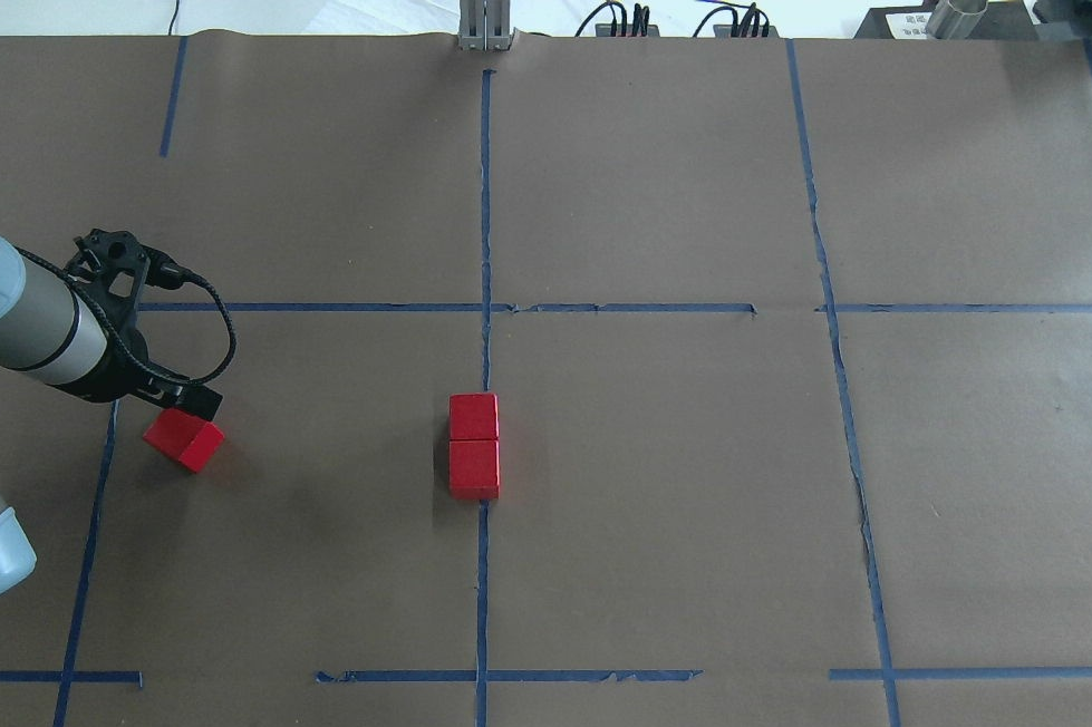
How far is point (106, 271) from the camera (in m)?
0.624
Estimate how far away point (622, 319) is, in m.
0.893
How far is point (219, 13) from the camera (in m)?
1.192
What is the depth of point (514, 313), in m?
0.895
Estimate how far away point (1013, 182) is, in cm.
97.2
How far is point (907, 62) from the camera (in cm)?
102.8
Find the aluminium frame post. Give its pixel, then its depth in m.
(482, 25), 0.992 m
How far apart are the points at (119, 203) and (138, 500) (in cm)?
37.1
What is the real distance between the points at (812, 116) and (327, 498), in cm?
76.3
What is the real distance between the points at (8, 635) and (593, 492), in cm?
59.8
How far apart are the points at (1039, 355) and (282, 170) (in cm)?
91.5
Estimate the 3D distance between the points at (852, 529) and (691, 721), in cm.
26.4
